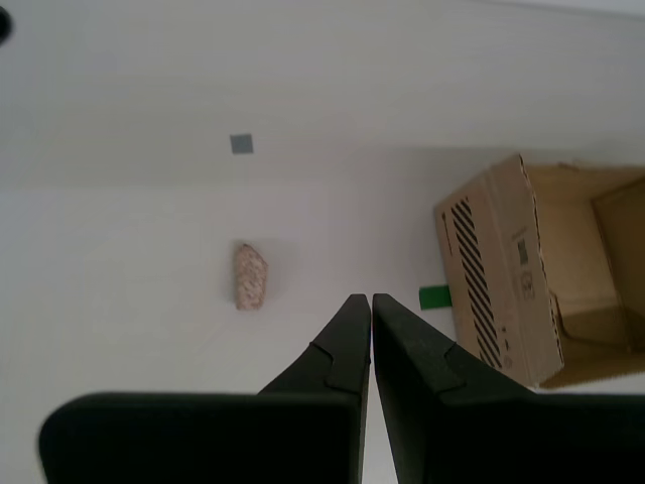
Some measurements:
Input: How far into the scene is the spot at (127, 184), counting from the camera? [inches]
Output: about 15.2 inches
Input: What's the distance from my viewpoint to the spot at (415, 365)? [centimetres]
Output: about 6.6 centimetres
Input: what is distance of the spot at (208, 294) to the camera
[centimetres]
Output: about 37.9 centimetres
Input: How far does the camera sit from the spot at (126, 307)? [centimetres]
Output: about 36.1 centimetres
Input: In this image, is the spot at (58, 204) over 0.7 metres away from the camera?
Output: no
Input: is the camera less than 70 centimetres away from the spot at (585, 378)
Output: yes
